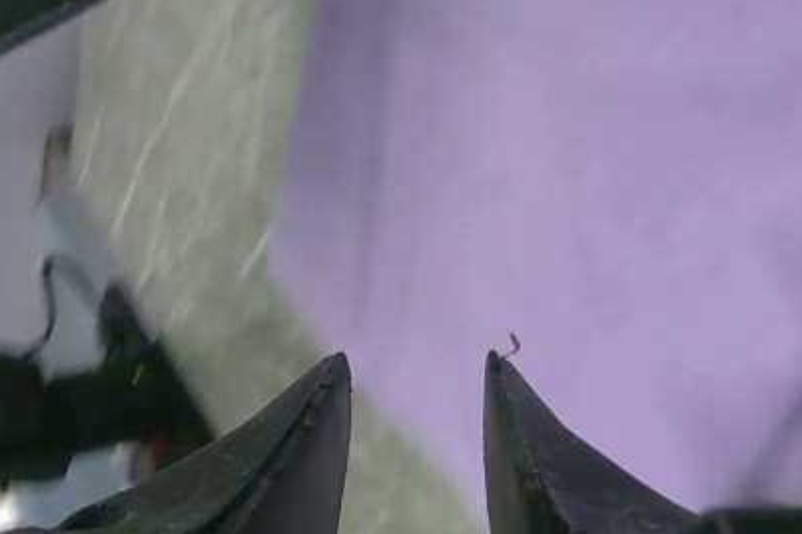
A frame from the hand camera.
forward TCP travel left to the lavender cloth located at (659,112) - 4.2 inches
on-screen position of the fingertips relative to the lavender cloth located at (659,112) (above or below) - below
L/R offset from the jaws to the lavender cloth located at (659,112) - right by 2.7 inches
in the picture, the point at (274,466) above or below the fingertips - below
